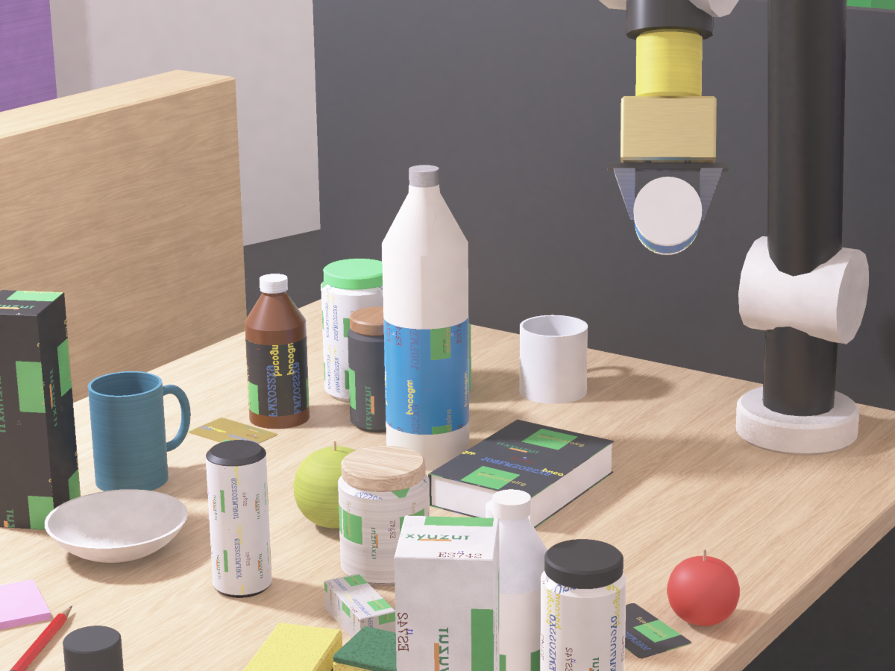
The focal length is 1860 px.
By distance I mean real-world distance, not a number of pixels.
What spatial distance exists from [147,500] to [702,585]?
1.840 feet

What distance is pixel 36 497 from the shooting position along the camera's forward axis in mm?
1791

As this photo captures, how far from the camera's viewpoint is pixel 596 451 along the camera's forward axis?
188.3 cm

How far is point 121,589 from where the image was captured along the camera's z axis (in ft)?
5.509

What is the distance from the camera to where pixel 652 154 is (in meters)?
1.603

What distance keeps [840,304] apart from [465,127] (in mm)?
593

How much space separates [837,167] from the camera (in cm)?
188.0

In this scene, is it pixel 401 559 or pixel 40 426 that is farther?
pixel 40 426

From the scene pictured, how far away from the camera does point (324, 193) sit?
2.459 m

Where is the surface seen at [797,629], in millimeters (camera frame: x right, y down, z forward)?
(420, 353, 2229)

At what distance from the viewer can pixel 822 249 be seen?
1.906 metres

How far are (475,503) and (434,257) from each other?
0.249 m

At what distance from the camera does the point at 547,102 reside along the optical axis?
2.223 m

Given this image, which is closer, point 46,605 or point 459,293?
point 46,605

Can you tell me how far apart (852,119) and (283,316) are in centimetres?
65.2

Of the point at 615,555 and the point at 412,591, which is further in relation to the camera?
the point at 615,555

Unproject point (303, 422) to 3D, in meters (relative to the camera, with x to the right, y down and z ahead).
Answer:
(-0.160, 0.096, 2.059)
